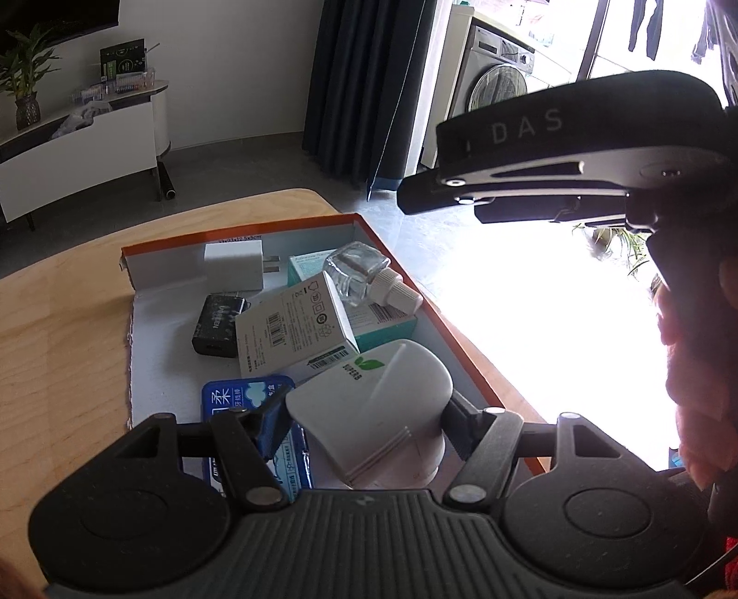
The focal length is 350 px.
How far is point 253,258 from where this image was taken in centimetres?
28.2

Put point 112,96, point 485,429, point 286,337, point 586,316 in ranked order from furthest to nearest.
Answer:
point 586,316 > point 112,96 > point 286,337 > point 485,429

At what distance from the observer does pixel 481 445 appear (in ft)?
0.27

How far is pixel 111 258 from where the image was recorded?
11.74 inches

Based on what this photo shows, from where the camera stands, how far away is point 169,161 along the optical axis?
50.62 inches

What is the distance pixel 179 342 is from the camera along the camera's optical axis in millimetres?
243

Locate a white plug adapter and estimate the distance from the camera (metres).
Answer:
[234, 266], 0.280 metres

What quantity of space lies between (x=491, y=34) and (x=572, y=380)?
159.3cm

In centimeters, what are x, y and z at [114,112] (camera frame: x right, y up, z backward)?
(-76.0, 62.9, -68.9)

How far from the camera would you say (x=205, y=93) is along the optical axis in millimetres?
1171

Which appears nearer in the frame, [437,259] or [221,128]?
[437,259]

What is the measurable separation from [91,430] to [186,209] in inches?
44.16

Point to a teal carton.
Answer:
[390, 330]

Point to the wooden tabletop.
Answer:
(60, 322)

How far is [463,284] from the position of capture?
1.06 metres

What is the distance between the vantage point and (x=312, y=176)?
1.39m

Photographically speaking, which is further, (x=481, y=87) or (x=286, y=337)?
(x=481, y=87)

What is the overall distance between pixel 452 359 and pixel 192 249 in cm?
24.2

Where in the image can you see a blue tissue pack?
(240, 401)

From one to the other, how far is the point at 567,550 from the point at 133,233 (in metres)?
0.45

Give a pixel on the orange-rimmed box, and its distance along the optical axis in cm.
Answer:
[463,357], 23.0 cm

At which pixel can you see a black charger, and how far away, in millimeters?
(216, 325), 241 millimeters

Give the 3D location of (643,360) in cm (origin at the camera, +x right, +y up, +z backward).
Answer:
(108.5, -14.8, -105.2)
